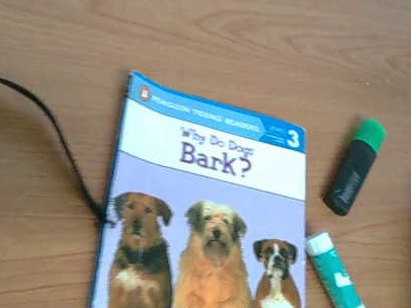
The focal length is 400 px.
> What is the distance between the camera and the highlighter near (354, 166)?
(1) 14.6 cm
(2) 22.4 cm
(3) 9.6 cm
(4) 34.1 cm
4
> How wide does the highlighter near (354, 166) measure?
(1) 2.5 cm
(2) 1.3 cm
1
